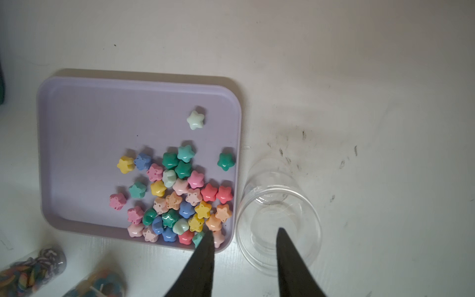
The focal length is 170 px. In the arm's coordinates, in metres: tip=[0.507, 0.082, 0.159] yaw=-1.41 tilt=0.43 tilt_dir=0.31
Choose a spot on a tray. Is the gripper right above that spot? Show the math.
Tray: pixel (103, 120)
Spot straight below the gripper: (249, 179)
Gap right in the image ≈ -0.224 m
Gap up in the image ≈ 0.080 m
Image right, in the arm's axes = (cos(yaw), sin(yaw)) = (cos(-1.41), sin(-1.41)) = (0.160, -0.987)
Image up, in the arm's axes = (-sin(yaw), cos(yaw)) = (0.987, 0.160)
Move = gap right * image right + gap up * image up = -0.224 * (0.160, -0.987) + 0.080 * (0.987, 0.160) = (0.043, 0.234) m
New position = tip + move = (0.507, 0.082) + (0.043, 0.234) = (0.550, 0.316) m
Length of the move = sqrt(0.043^2 + 0.234^2) = 0.238 m
Lined up (within 0.02 m)? 0.238 >= 0.02, so no
